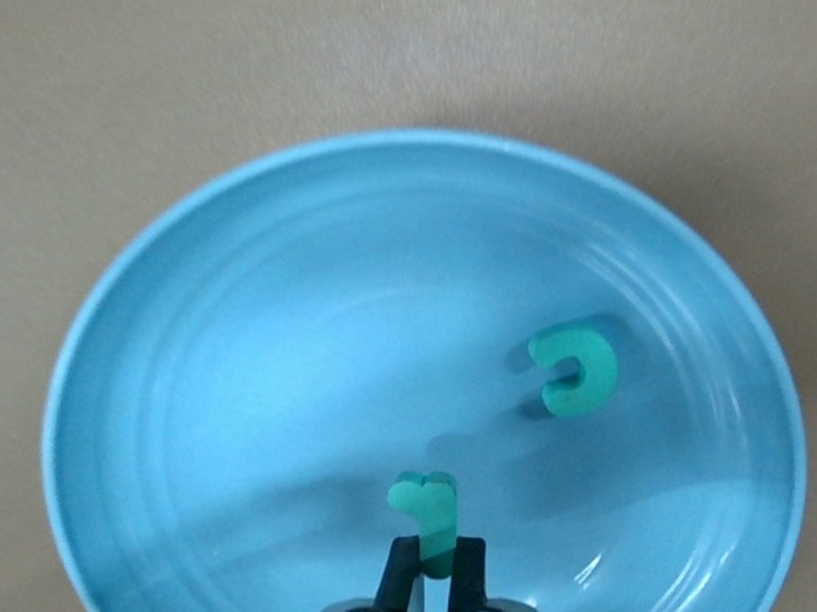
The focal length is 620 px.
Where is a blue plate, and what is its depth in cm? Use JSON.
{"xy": [247, 366], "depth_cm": 16.8}
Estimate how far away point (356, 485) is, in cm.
17.9
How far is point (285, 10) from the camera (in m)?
0.148
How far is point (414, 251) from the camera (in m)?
0.158
